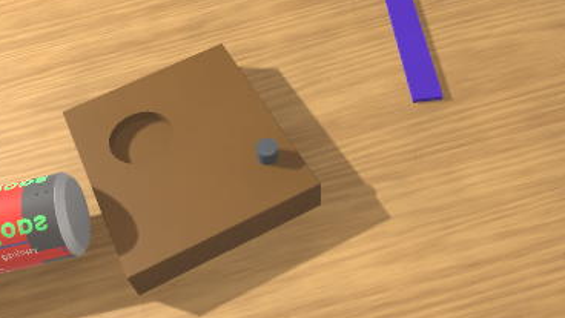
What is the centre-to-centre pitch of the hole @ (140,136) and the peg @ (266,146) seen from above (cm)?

8.9 cm

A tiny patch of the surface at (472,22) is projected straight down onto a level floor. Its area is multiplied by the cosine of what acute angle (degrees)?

0°

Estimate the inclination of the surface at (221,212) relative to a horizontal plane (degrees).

0°

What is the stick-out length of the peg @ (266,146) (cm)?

1.0 cm

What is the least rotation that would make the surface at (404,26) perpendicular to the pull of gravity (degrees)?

0°

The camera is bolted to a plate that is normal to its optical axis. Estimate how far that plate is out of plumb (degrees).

54°

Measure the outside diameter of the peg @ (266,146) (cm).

1.4 cm

